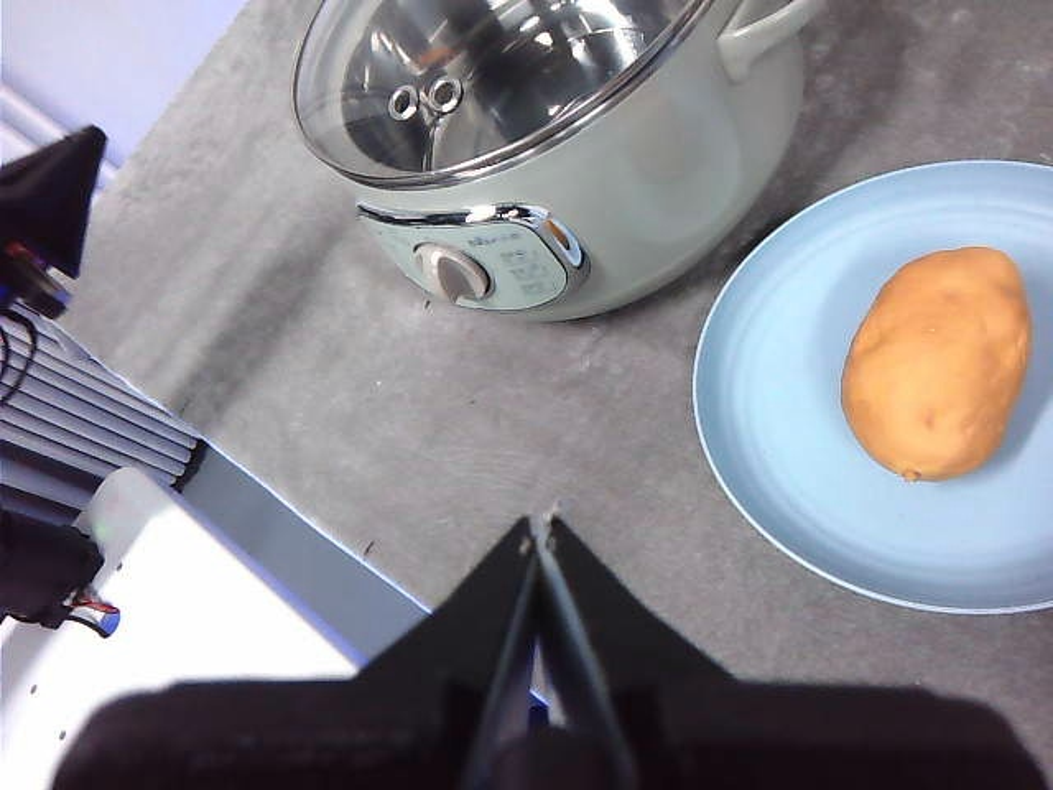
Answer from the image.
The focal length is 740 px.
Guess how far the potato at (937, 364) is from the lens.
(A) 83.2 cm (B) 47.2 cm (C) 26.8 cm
C
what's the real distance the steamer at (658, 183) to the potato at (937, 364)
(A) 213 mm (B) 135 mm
B
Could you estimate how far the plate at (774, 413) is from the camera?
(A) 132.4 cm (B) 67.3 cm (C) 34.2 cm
C
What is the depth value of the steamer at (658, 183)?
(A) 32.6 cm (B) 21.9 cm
A
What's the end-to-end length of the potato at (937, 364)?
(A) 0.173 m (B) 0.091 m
B
